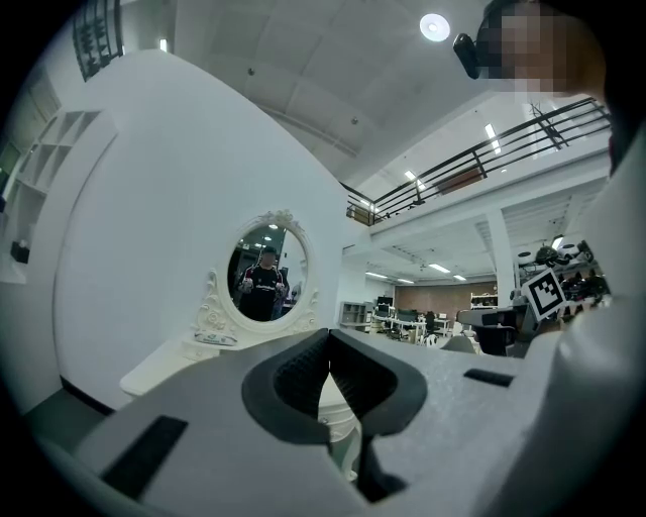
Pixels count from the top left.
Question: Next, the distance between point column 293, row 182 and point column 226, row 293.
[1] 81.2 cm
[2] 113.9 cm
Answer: 1

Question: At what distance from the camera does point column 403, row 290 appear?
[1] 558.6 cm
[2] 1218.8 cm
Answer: 1

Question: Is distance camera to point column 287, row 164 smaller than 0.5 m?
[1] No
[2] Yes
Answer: 1

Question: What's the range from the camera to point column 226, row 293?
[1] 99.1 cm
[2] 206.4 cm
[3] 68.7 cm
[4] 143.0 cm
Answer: 3

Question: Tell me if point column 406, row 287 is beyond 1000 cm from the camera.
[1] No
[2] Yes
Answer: 1

